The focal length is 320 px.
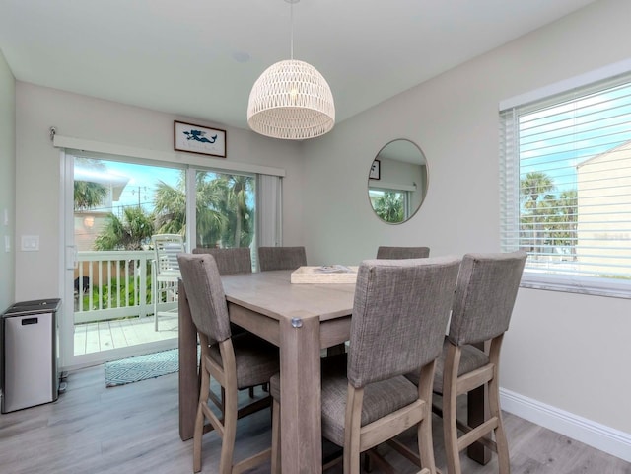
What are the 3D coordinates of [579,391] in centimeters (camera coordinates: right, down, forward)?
(149, 87, 181)

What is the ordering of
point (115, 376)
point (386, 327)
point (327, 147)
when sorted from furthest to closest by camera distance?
point (327, 147) > point (115, 376) > point (386, 327)

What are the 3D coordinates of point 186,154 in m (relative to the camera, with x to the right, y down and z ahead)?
(-1.33, -0.85, 3.31)

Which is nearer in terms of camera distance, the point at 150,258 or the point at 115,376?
the point at 115,376

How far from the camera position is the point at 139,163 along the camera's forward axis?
3.20 meters

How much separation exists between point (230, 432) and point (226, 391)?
0.18 m

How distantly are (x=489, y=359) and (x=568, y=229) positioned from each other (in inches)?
40.3

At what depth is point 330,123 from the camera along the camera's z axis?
188 centimetres

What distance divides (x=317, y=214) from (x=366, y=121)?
3.95ft

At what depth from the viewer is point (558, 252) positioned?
1940mm

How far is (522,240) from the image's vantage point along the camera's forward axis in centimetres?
210

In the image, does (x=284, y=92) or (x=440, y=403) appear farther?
(x=440, y=403)

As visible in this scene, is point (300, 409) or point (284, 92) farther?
point (284, 92)

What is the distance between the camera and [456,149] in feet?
7.89

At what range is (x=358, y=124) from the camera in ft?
10.8

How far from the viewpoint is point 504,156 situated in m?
2.16

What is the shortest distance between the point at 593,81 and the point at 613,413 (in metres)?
1.78

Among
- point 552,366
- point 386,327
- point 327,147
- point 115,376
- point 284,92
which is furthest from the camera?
point 327,147

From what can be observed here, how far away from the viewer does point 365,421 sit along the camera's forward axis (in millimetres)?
1023

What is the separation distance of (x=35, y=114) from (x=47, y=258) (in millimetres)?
1193

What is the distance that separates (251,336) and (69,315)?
2069 millimetres

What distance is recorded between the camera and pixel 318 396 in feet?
3.30

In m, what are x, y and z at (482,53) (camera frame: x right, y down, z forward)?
(1.17, -1.28, 2.22)
